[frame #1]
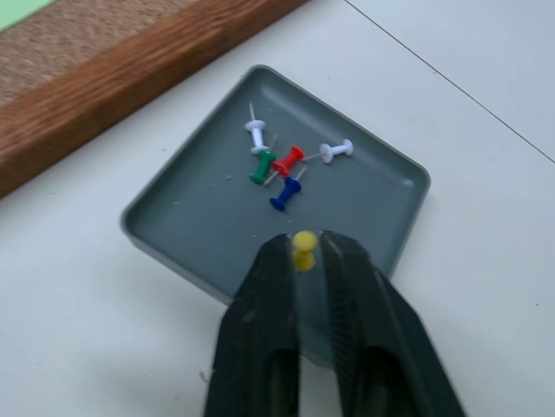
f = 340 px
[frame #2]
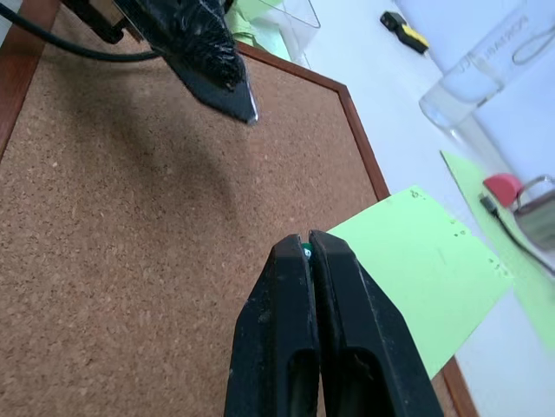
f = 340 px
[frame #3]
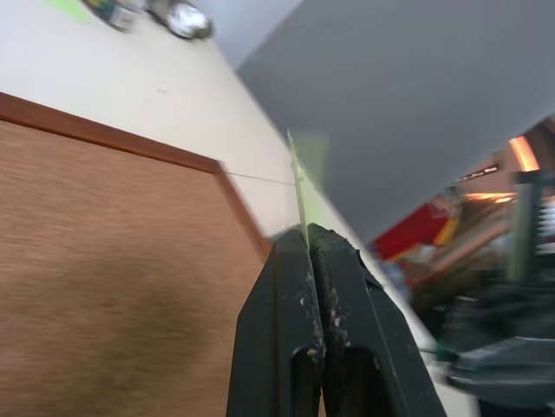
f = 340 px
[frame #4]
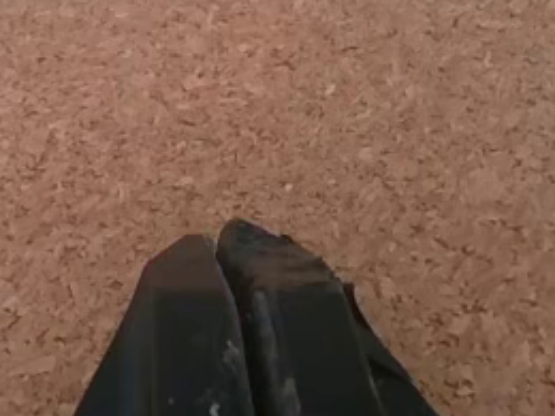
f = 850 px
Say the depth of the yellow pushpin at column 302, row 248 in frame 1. 3.7 inches
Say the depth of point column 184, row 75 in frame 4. 5.3 inches
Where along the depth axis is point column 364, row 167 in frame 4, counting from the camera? 4.8 inches
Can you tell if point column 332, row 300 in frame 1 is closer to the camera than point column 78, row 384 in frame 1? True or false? true
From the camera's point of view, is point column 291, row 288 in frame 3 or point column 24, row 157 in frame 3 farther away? point column 24, row 157 in frame 3
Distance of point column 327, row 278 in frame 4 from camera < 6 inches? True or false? true
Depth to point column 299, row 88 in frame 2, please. 13.4 inches
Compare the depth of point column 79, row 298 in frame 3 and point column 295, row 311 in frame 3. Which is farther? point column 79, row 298 in frame 3
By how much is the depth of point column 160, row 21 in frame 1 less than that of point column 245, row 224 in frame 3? 5.3 inches
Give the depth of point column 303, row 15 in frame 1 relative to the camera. 7.1 inches
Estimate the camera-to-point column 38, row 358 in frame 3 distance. 4.1 inches
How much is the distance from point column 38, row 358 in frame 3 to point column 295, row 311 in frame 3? 3.8 inches
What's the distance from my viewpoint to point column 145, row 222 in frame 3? 7.2 inches
